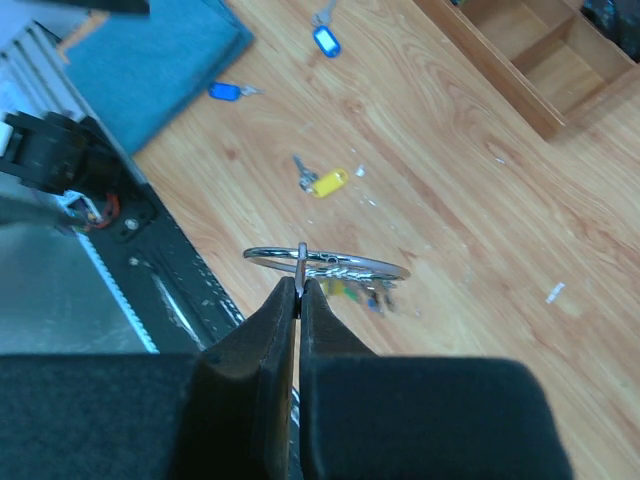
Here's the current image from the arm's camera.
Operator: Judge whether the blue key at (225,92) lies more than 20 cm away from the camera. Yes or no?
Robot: yes
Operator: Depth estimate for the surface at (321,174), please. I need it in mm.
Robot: It's 487 mm away.
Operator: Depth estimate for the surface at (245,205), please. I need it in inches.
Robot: 19.8 in or so.
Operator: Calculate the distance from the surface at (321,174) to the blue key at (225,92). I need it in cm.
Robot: It's about 18.0 cm.
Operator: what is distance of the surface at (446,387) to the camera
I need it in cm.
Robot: It's 3.2 cm away.
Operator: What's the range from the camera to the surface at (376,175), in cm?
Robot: About 47.1 cm from the camera.
